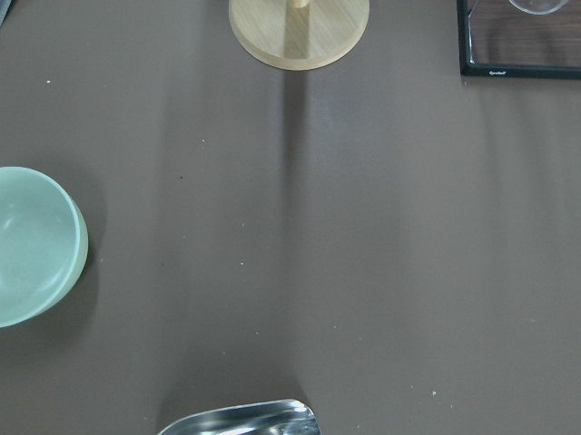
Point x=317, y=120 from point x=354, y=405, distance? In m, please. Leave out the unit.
0.272
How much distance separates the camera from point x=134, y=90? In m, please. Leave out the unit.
0.442
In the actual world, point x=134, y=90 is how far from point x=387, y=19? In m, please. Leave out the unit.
0.281
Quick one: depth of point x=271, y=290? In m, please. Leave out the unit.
0.390
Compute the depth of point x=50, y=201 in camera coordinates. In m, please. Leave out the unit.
0.394
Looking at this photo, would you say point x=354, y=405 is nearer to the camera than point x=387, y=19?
Yes
